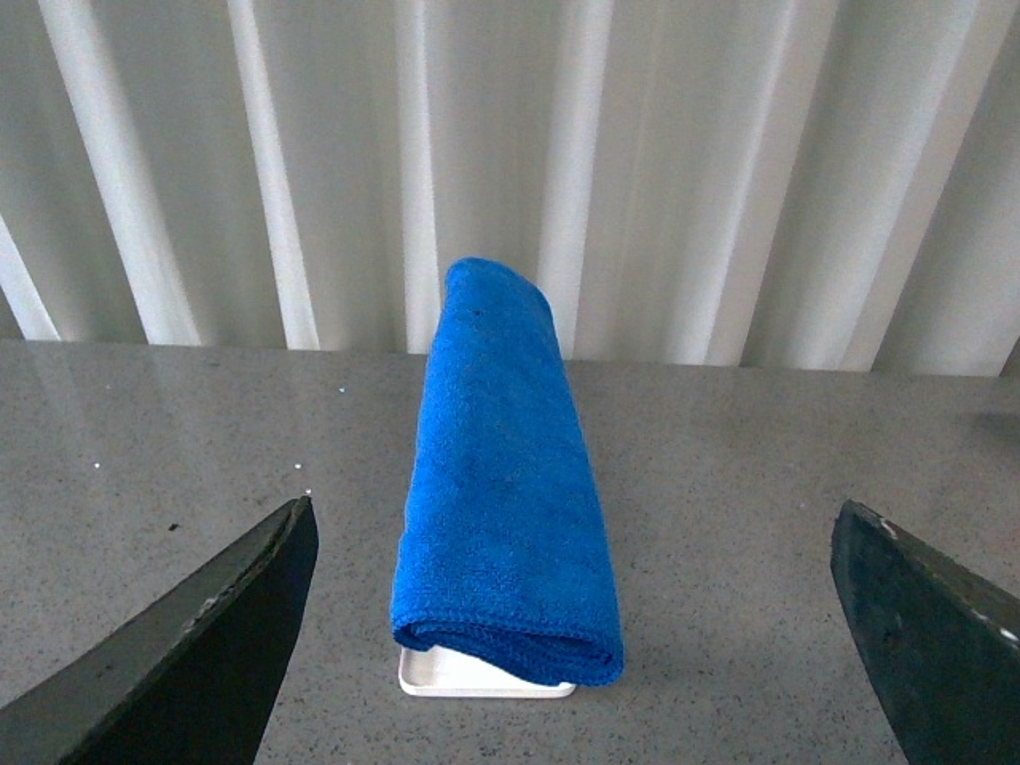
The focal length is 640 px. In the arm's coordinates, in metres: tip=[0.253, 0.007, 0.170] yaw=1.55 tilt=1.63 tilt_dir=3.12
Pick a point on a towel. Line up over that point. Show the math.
Towel: pixel (502, 480)
Spot straight below the gripper: below the image
Offset right in the image ≈ -0.009 m
Offset up in the image ≈ 0.194 m
Image right, in the arm's axes = (cos(yaw), sin(yaw)) = (cos(1.55), sin(1.55)) = (0.021, 1.000)
Image up, in the arm's axes = (-sin(yaw), cos(yaw)) = (-1.000, 0.021)
Move = offset right * image right + offset up * image up = -0.009 * (0.021, 1.000) + 0.194 * (-1.000, 0.021) = (-0.194, -0.005) m
Goal = tip + move = (0.253, 0.007) + (-0.194, -0.005) = (0.059, 0.002) m
Distance to move = sqrt((-0.194)^2 + (-0.005)^2) = 0.194 m
Already lined up (within 0.02 m)? 0.194 >= 0.02, so no
